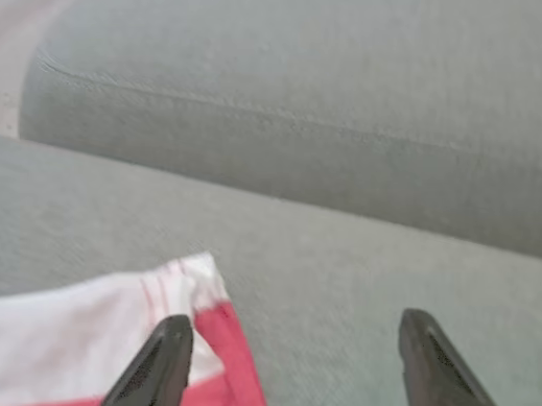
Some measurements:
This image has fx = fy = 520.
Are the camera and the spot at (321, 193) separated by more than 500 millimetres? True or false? False
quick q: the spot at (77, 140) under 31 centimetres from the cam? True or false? False
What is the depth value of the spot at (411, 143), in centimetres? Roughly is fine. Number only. 33
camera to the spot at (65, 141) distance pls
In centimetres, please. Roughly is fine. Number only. 40
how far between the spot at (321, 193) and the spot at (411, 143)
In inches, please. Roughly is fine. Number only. 3
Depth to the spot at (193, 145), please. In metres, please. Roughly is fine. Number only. 0.37
